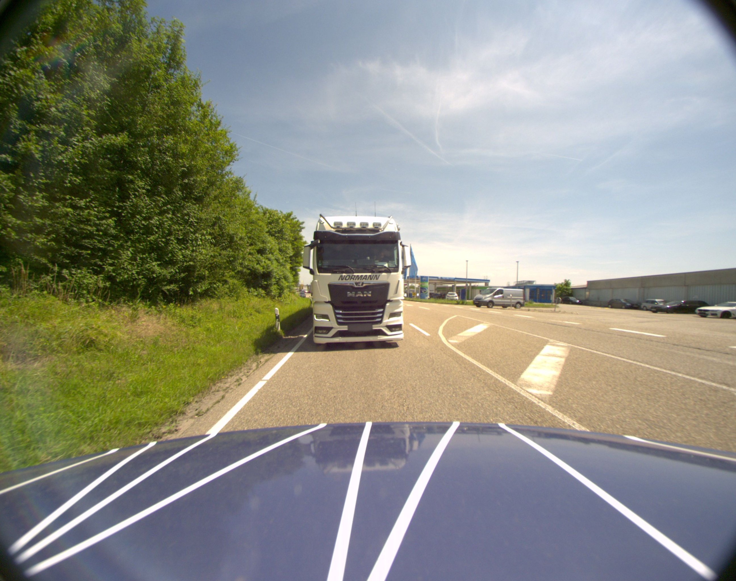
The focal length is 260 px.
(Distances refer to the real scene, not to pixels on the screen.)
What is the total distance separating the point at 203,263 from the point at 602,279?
57.6 metres

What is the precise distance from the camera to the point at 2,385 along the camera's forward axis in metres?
3.59

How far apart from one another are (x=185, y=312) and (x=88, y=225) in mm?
3381

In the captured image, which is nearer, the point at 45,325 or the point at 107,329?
the point at 45,325

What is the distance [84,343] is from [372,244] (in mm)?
6120

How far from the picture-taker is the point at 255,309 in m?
15.3

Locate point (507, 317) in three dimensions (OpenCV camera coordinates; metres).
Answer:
(7.32, 1.28, 13.67)

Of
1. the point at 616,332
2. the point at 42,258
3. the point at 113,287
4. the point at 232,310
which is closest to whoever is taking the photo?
the point at 42,258

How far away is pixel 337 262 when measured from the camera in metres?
7.85

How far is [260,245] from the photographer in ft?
61.8

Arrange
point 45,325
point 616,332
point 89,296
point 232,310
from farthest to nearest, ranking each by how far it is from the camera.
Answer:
point 232,310 → point 616,332 → point 89,296 → point 45,325

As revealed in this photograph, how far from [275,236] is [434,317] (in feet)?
52.2

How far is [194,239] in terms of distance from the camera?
30.4 ft

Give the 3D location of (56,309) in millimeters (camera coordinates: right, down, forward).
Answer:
(-6673, 344, 5517)

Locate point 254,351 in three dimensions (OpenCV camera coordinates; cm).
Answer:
(-306, 156, 688)

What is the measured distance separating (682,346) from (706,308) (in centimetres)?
2684

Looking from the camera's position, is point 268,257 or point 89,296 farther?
point 268,257

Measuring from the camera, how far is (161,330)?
7.43m

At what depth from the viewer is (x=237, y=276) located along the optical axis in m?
16.7

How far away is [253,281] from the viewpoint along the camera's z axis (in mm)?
19401

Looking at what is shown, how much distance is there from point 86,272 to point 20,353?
3.19 meters

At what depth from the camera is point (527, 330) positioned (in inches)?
370

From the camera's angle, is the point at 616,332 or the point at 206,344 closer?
the point at 206,344
